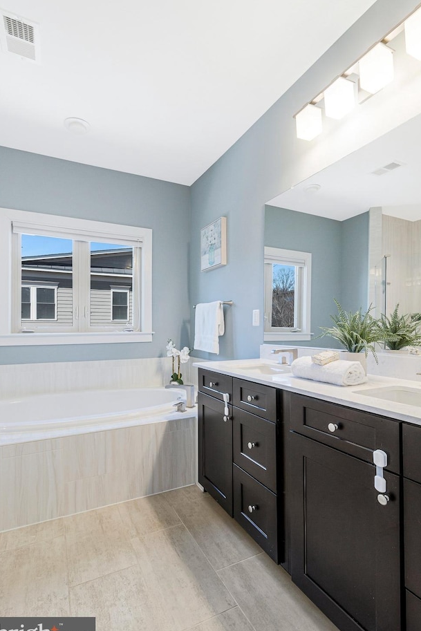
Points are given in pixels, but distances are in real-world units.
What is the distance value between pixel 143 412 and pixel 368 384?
1.53 meters

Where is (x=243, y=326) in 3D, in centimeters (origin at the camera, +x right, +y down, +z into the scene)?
(25, 8, 251)

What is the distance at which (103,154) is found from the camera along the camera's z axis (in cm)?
281

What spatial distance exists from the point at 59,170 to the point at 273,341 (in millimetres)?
2307

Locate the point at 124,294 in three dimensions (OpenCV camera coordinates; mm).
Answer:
(-831, -205, 3249)

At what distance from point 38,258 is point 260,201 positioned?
195 cm

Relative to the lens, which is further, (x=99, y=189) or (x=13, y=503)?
(x=99, y=189)

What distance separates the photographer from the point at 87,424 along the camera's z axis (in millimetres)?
2163

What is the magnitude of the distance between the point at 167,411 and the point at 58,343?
1.17 m

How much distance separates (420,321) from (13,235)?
2.94m

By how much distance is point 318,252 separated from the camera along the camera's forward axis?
6.10 ft

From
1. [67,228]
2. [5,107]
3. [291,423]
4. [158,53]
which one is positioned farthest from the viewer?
[67,228]

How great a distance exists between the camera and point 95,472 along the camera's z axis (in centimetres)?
206

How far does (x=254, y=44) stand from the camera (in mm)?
1756

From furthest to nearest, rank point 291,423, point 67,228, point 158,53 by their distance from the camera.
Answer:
point 67,228 > point 158,53 > point 291,423

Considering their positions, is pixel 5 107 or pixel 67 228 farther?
pixel 67 228

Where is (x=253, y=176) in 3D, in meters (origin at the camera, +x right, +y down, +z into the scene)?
(0.30, -0.98, 2.40)

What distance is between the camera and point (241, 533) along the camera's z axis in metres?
1.79

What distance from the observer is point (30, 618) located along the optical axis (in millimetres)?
1259

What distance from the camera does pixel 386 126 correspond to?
1.44 meters

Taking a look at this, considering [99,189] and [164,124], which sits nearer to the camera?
[164,124]

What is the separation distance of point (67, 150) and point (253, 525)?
2937 mm

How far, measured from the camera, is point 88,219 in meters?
3.01
